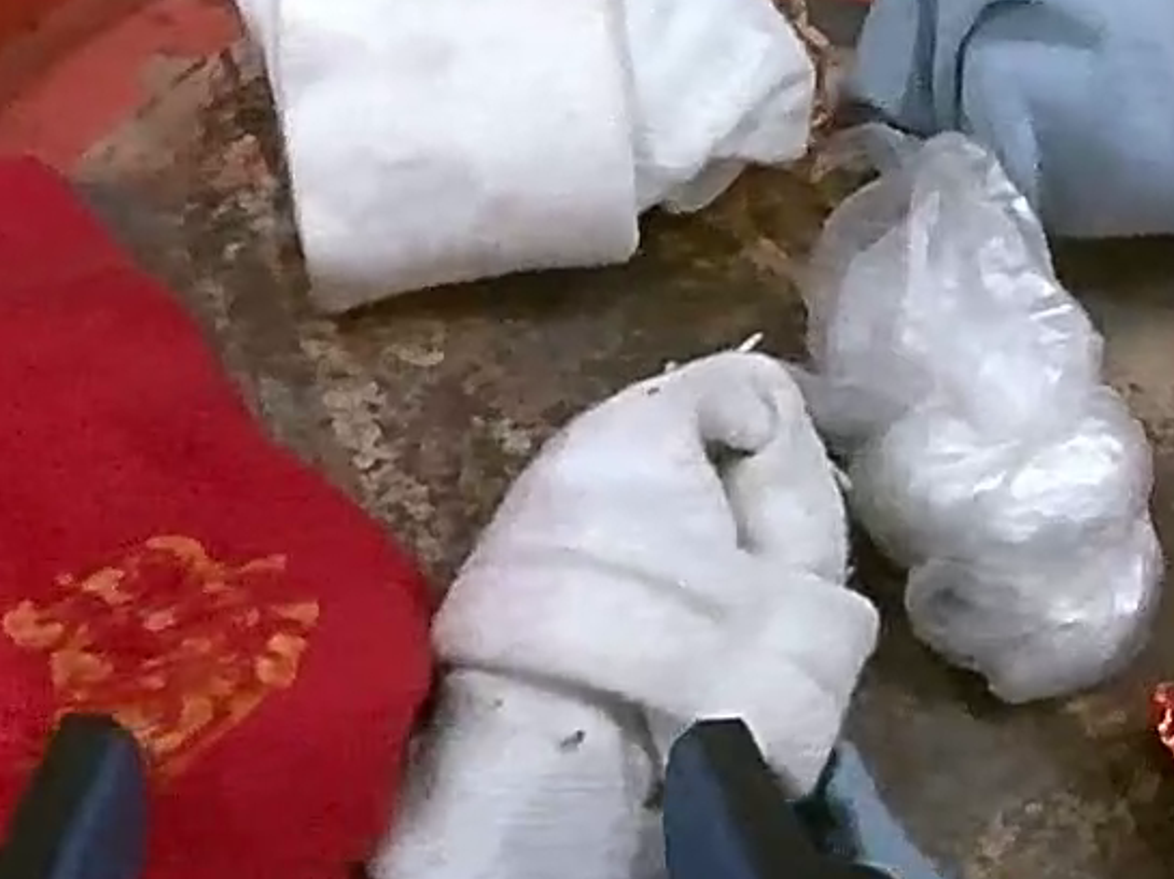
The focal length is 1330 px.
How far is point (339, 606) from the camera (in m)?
0.14
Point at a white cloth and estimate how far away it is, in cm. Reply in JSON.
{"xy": [655, 580], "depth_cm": 13.6}
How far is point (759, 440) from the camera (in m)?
0.15
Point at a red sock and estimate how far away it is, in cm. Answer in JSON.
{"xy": [33, 513], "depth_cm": 13.2}
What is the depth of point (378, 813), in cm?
13.0
